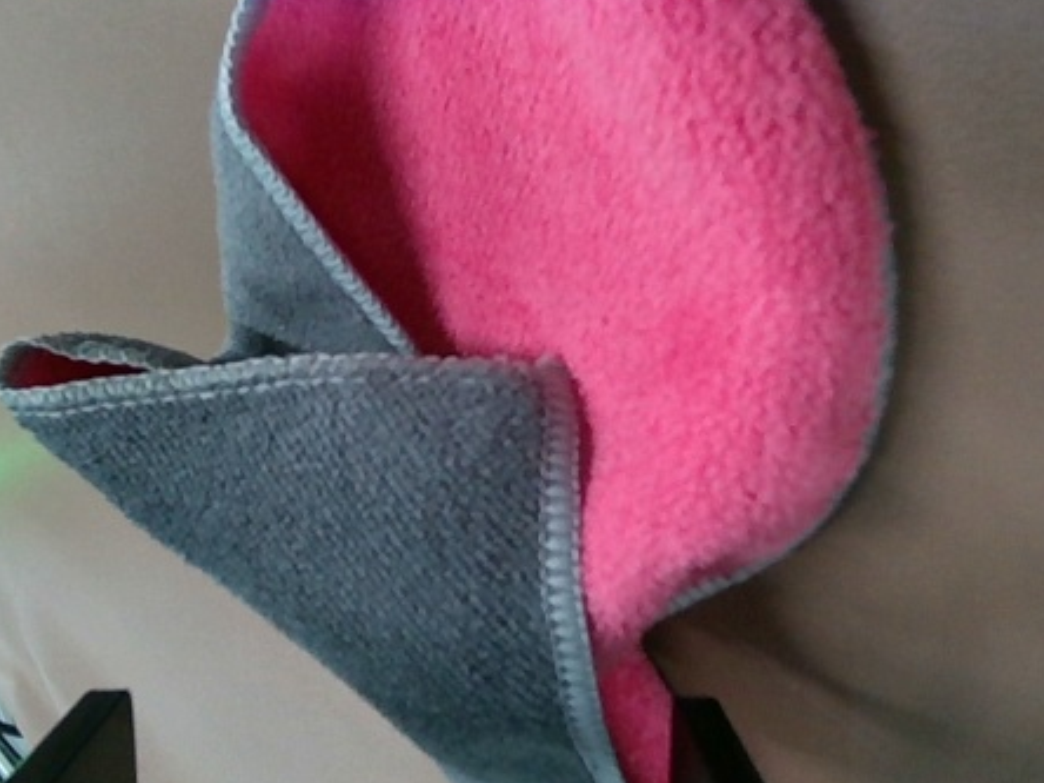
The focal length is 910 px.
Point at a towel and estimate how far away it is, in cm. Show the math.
Pixel: (551, 367)
Endpoints: (214, 113), (846, 485)
Span in the image = sqrt((846 - 214)**2 + (485 - 113)**2) = 733 px
Physical span ~ 11.1 cm
Depth = focal length * physical span / span in the image = 910 * 11.1 / 733 = 13.8 cm
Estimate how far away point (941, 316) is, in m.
0.11
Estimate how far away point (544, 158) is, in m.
0.13
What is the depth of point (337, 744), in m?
0.31
